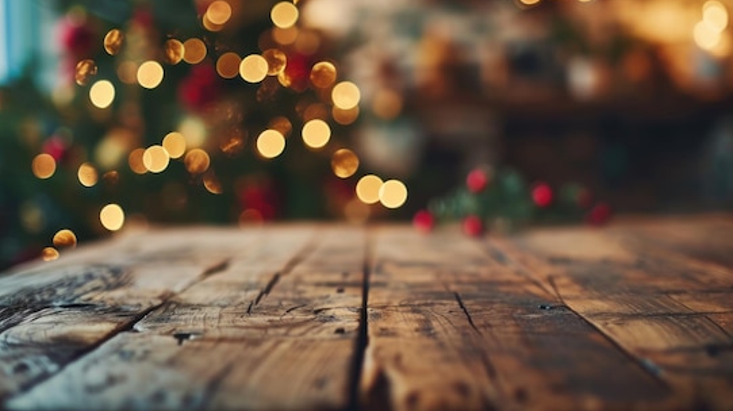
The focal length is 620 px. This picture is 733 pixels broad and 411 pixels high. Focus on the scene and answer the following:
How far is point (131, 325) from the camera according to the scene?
22.3 inches

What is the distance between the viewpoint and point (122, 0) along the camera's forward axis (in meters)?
2.19

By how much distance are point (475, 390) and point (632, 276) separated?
18.8 inches

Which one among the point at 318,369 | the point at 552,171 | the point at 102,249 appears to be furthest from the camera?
the point at 552,171

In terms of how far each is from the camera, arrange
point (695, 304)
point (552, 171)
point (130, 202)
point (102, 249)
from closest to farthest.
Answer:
point (695, 304) < point (102, 249) < point (130, 202) < point (552, 171)

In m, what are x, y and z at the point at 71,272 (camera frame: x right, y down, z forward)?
(-0.41, 0.09, 0.86)

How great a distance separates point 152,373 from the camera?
1.39ft

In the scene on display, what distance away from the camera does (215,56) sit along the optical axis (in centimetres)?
220

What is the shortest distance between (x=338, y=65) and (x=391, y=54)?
1.13 meters

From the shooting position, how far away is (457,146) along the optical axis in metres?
3.32

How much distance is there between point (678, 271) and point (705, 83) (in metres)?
2.85

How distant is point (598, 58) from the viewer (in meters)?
3.16

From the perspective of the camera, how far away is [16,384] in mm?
416

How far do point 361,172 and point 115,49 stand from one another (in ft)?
3.27

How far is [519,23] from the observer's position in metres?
3.36

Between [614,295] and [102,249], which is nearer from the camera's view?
[614,295]

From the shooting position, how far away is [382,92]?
316 cm

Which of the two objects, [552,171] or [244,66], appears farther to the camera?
[552,171]

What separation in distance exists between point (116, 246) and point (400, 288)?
65 cm

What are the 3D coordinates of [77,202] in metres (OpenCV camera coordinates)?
(-1.01, -0.01, 2.17)

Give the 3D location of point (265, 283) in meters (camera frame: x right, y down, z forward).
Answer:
(-0.13, 0.10, 0.77)

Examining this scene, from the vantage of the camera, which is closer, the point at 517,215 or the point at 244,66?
the point at 517,215

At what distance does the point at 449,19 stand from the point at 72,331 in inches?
125
